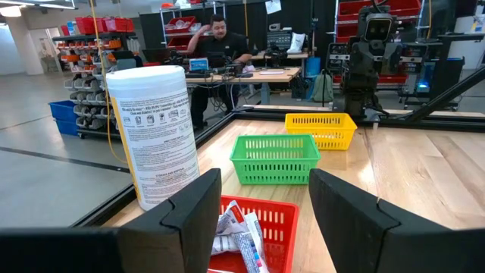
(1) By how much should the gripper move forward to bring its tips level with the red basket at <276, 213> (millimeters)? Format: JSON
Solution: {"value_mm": 156}
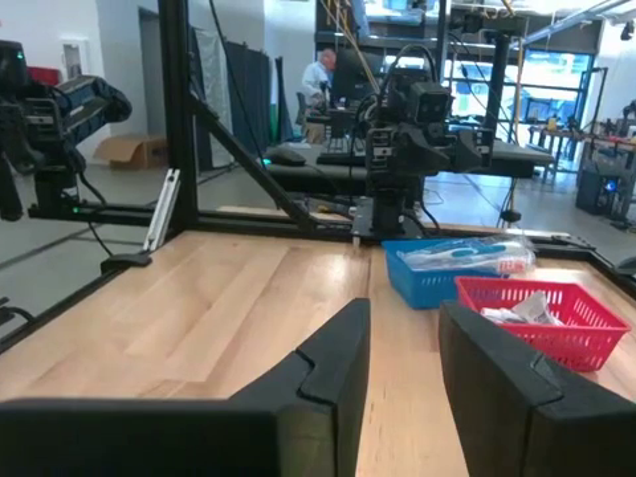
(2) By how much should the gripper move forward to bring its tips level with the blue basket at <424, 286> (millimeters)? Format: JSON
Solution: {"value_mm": 381}
